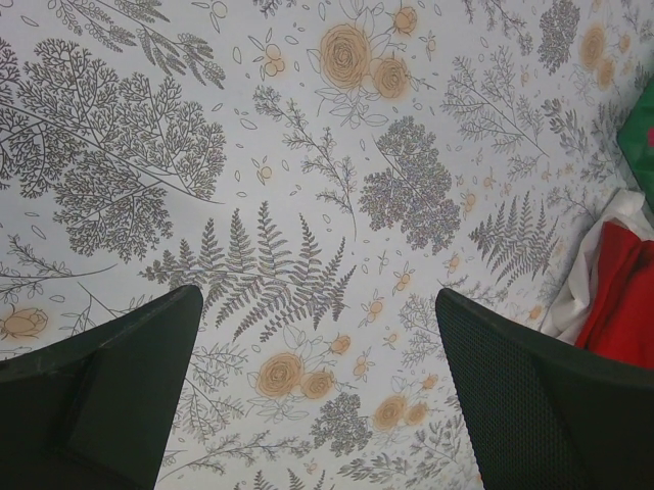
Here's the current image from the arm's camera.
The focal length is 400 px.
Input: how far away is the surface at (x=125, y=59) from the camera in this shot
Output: About 8.0 inches.
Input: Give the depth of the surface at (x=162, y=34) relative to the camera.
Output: 8.2 inches or so.
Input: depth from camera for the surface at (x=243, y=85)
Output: Somewhere near 9.3 inches.
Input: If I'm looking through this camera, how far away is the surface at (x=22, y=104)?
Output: Somewhere near 7.4 inches.
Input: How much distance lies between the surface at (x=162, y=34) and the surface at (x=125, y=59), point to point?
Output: Roughly 0.9 inches in a straight line.
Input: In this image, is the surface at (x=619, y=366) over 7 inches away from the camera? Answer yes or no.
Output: no
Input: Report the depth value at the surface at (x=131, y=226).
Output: The surface at (x=131, y=226) sits about 9.0 inches away.
